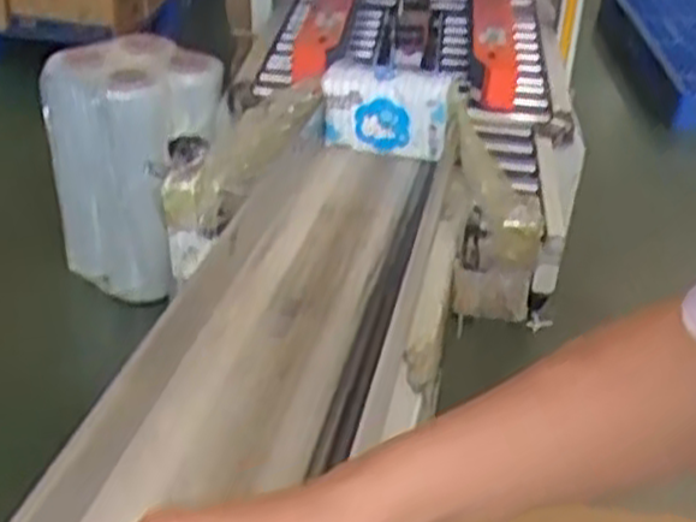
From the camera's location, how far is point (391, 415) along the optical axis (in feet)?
2.151

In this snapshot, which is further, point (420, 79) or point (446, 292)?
point (420, 79)

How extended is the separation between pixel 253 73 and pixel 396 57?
28.9 cm

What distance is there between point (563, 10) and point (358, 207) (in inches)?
53.67

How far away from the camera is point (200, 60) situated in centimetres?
186.7

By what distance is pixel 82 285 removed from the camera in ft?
6.943

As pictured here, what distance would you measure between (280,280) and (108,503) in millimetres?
277

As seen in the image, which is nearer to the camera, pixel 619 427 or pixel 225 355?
pixel 619 427

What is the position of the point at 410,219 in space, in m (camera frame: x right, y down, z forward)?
(0.060, -0.040, 0.898)

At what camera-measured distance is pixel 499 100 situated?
1680mm

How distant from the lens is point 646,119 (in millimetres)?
2633

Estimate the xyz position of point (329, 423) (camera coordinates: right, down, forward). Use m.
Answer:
(-0.012, 0.111, 0.636)

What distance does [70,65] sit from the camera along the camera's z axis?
6.107ft

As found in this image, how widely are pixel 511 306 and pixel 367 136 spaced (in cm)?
25.2

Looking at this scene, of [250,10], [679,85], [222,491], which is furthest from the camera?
[679,85]

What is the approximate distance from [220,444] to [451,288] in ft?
0.961

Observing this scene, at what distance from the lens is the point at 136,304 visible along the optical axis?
7.583 feet

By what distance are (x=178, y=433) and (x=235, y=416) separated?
43 millimetres

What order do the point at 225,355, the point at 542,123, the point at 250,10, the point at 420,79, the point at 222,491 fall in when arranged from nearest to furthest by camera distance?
the point at 222,491, the point at 225,355, the point at 420,79, the point at 542,123, the point at 250,10

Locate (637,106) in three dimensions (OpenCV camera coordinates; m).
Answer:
(0.831, -0.443, 2.645)

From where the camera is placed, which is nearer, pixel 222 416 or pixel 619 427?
pixel 619 427

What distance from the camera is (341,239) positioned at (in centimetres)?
84.1

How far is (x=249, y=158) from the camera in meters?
0.880
